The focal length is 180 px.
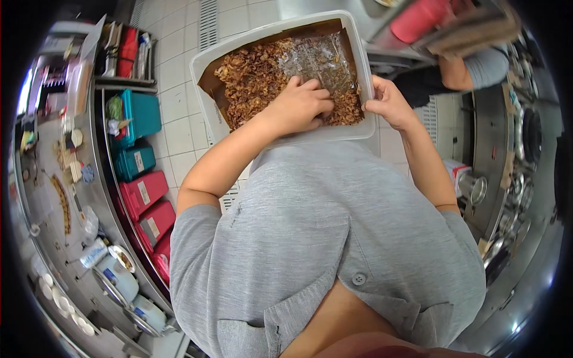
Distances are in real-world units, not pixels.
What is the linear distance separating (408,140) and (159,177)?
1800 mm

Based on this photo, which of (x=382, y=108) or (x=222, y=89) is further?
(x=222, y=89)

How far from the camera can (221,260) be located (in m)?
0.173

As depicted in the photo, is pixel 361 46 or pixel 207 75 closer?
pixel 361 46

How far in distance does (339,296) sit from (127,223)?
1.413 m

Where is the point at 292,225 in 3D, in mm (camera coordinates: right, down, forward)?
(2, 47, 185)

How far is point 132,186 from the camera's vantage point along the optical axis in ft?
3.430

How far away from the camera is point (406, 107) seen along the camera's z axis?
0.258 metres

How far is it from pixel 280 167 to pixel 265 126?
126mm

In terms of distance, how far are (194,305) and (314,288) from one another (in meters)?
0.135

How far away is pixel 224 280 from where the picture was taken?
16.0cm

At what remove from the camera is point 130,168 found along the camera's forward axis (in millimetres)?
1059

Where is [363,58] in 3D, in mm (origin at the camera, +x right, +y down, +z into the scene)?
(127, -212, 250)

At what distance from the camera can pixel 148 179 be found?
1.239 m

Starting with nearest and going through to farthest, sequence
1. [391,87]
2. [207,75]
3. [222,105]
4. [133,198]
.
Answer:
[391,87], [207,75], [222,105], [133,198]

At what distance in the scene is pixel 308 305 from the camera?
0.382 feet

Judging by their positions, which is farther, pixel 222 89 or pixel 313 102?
pixel 222 89

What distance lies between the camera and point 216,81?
368mm

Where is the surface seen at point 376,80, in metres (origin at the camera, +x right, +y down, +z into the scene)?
(0.161, -0.185, 0.279)

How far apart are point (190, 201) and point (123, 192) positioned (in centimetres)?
124.0

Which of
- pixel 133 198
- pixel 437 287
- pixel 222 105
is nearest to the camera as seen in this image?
pixel 437 287

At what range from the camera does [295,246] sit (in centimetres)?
17.1

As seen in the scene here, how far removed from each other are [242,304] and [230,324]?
27 mm
